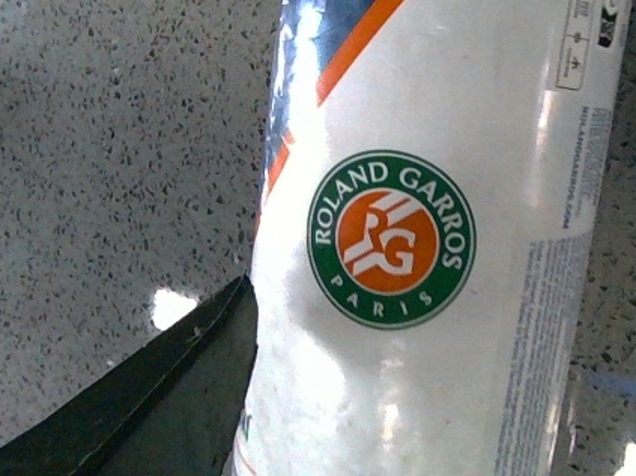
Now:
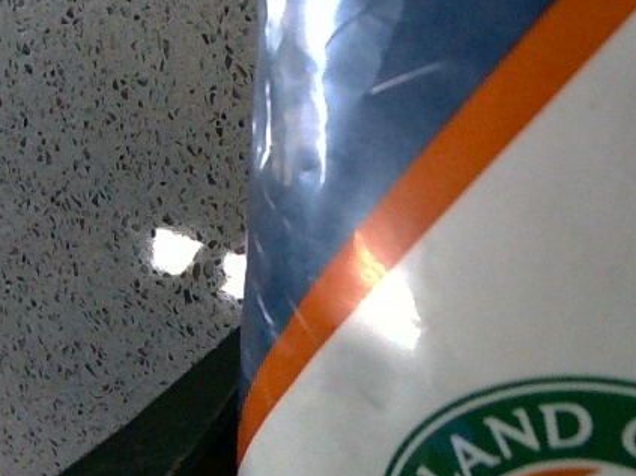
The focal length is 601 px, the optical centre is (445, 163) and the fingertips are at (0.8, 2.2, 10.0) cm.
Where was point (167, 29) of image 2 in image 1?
[224, 61]
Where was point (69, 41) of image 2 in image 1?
[150, 73]
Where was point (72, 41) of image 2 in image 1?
[153, 73]
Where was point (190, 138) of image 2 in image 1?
[238, 138]
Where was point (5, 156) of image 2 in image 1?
[94, 162]
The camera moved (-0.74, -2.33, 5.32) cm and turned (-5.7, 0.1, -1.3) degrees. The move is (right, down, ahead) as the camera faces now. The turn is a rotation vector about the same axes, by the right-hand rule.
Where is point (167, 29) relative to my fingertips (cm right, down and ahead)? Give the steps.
In image 1: (224, 61)
Lens distortion: small
Without the rotation = (224, 61) rotated by (5.7, -0.1, 1.3) degrees = (221, -7)
Parallax in x = 221 - 167 = 54 px
Pixels from centre = 221 - 445 = -224 px
Depth = (focal length * move right - pixels from centre * move ahead) / parallax = (601 * (-0.74) - (-224) * 5.32) / 54 = (-444.74 - (-1191.68)) / 54 = 746.94 / 54 = 13.8 cm
Right of the camera = (x - centre x) * depth / focal length = (167 - 445) * 13.8 / 601 = -6.4 cm
Down from the camera = (y - centre y) * depth / focal length = (29 - 163) * 13.8 / 601 = -3.1 cm
From the fingertips = (right, down, depth) - fingertips = (-6.4, -3.1, 13.8) - (0.8, 2.2, 10.0) = (-7.2, -5.3, 3.8) cm
Would closing now pinch that exact spot? no
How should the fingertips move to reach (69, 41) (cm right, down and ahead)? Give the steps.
In image 1: (150, 73)
Lens distortion: small
Without the rotation = (150, 73) rotated by (5.7, -0.1, 1.3) degrees = (145, 4)
Parallax in x = 145 - 69 = 76 px
Pixels from centre = 145 - 445 = -300 px
Depth = (focal length * move right - pixels from centre * move ahead) / parallax = (601 * (-0.74) - (-300) * 5.32) / 76 = (-444.74 - (-1596)) / 76 = 1151.26 / 76 = 15.1 cm
Right of the camera ~ -9.6 cm
Down from the camera ~ -3.2 cm
From the fingertips = (right, down, depth) - fingertips = (-9.6, -3.2, 15.1) - (0.8, 2.2, 10.0) = (-10.4, -5.4, 5.1) cm
Would closing now pinch that exact spot? no
